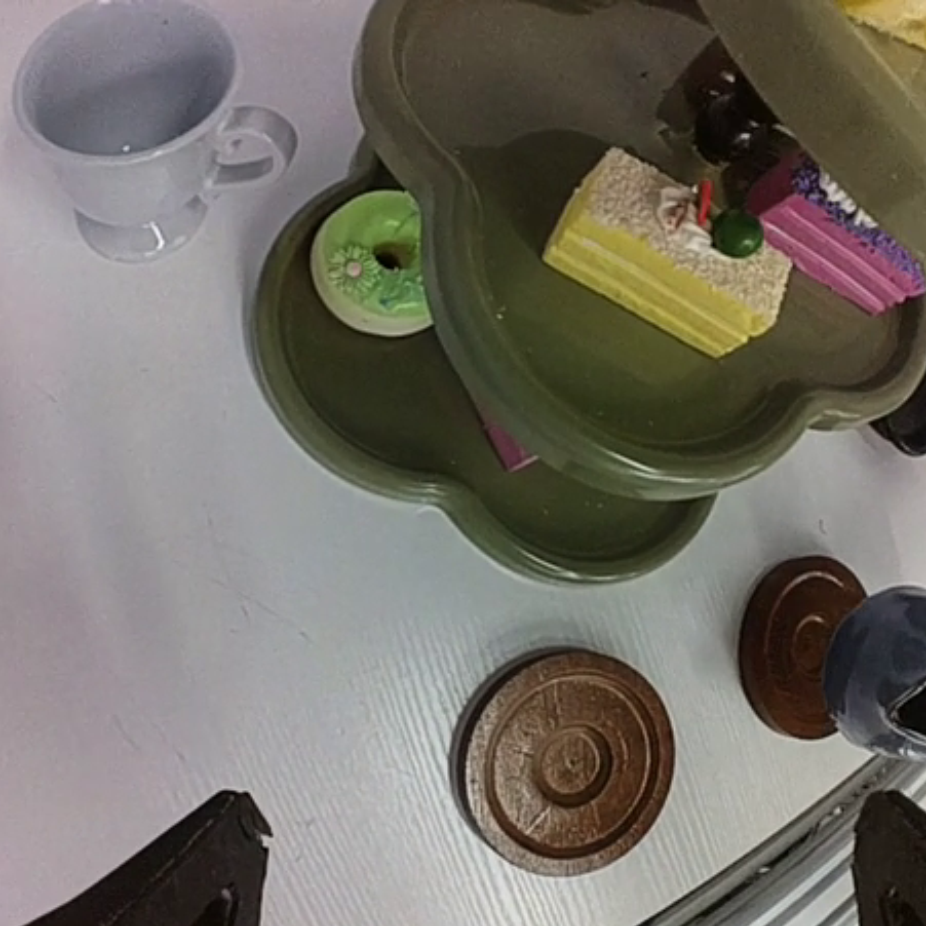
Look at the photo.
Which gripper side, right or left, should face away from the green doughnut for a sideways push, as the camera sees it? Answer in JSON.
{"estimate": "right"}
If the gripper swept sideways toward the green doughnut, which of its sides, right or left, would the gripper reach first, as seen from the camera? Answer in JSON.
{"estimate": "right"}
